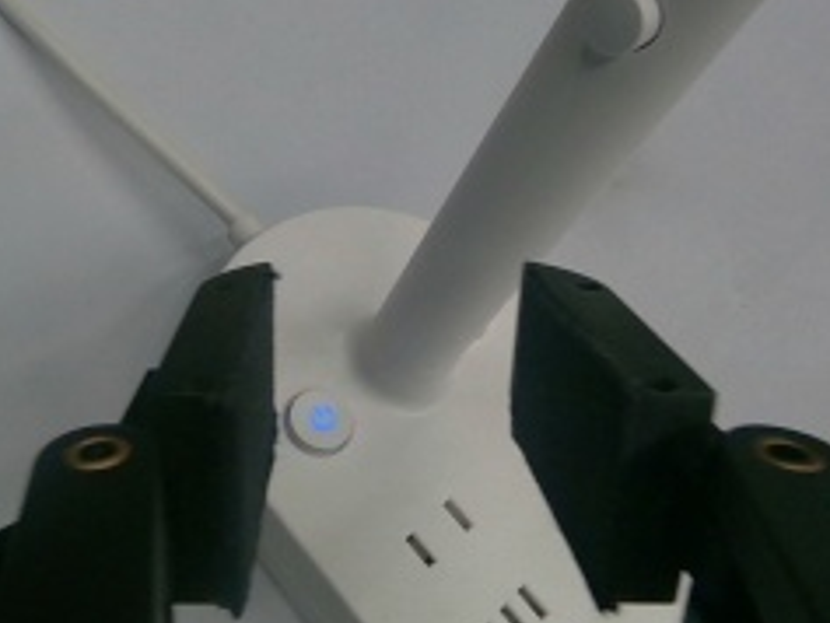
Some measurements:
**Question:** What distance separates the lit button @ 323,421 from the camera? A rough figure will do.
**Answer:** approximately 17 centimetres

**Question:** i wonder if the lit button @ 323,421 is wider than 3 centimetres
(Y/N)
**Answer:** N

